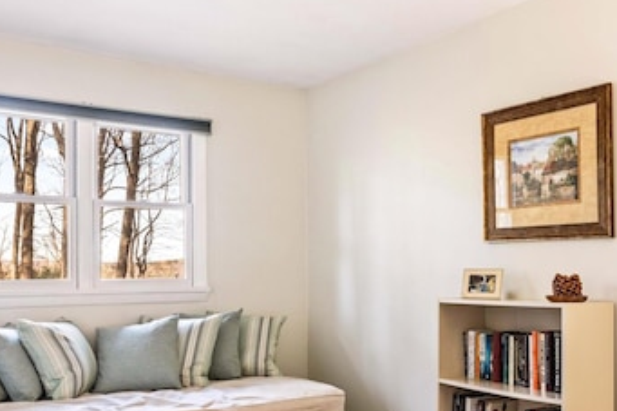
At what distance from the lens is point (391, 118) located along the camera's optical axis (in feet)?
12.2

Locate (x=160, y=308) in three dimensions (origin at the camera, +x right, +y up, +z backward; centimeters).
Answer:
(-84, -59, -383)

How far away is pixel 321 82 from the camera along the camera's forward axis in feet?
14.0

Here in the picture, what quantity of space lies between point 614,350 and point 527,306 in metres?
0.37

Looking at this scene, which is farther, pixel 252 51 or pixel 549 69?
pixel 252 51

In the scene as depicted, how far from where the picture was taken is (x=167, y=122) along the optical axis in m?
3.93

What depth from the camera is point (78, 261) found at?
12.0 ft

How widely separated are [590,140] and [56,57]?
2677 mm

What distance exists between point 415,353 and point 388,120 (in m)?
1.29

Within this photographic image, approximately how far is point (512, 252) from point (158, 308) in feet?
6.58

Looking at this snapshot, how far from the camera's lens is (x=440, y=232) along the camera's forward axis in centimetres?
335

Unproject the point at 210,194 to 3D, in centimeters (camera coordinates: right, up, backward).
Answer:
(-58, 6, -408)

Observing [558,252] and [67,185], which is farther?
[67,185]

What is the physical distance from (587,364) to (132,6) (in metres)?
2.44

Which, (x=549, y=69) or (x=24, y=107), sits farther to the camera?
(x=24, y=107)

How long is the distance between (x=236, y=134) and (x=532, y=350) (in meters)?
2.32

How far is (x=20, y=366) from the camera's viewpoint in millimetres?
3052

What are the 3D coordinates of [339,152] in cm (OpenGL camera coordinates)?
(19, 31, -412)

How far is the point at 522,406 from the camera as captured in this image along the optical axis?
2.80 m

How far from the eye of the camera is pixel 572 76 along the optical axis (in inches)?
109

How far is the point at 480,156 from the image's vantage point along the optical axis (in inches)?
125
